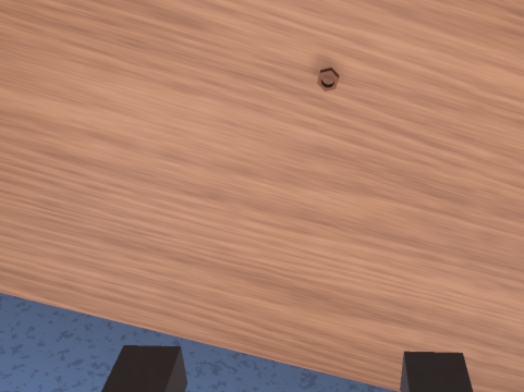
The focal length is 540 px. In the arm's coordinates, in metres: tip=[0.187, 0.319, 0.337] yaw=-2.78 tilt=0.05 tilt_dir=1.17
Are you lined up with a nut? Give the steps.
Nut: at (328, 86)
Where the gripper would land: (336, 51)
Error right in the picture ≈ -0.005 m
Error up in the picture ≈ -0.022 m
Picture right, in the arm's axes = (cos(yaw), sin(yaw)) = (cos(-2.78), sin(-2.78)) = (-0.935, -0.354)
Picture up, in the arm's axes = (-sin(yaw), cos(yaw)) = (0.354, -0.935)
Move = error right * picture right + error up * picture up = -0.005 * (-0.935, -0.354) + (-0.022) * (0.354, -0.935) = (-0.003, 0.022) m
New position = tip + move = (0.187, 0.319) + (-0.003, 0.022) = (0.184, 0.341) m
Distance to move = sqrt((-0.003)^2 + 0.022^2) = 0.022 m
Lined up (within 0.02 m)? 0.022 >= 0.02, so no
